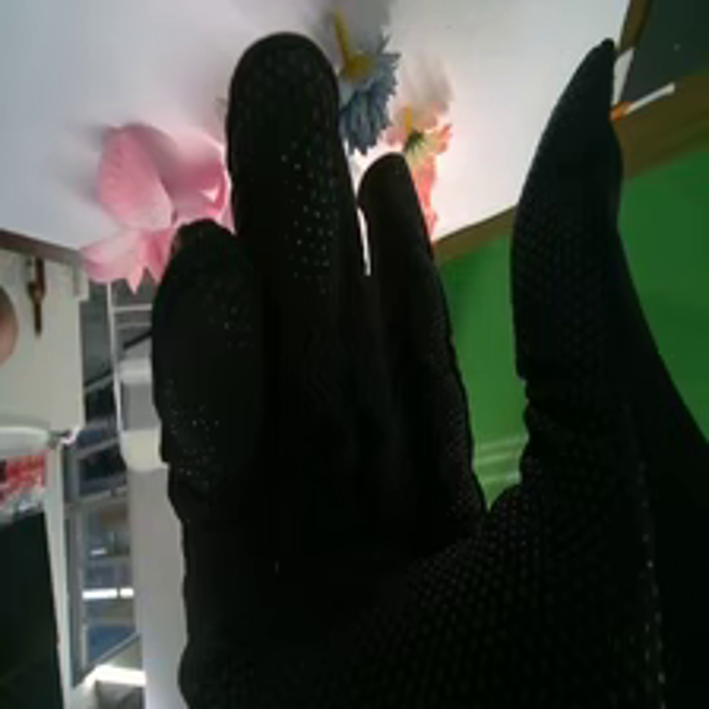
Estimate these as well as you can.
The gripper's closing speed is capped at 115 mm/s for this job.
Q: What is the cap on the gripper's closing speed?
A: The closing speed is capped at 115 mm/s.
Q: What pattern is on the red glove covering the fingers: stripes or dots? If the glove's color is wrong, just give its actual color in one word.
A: Black
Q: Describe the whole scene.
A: A black dotted glove-like gripper with several fingers fills much of the view. Beyond it, a few artificial-looking flowers in different colors rest on a white surface, next to a flat green area. Shelving and other room clutter show at the lower left.
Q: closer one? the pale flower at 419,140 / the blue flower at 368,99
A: the blue flower
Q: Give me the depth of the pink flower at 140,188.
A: 164 mm
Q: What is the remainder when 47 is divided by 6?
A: The remainder is 5.
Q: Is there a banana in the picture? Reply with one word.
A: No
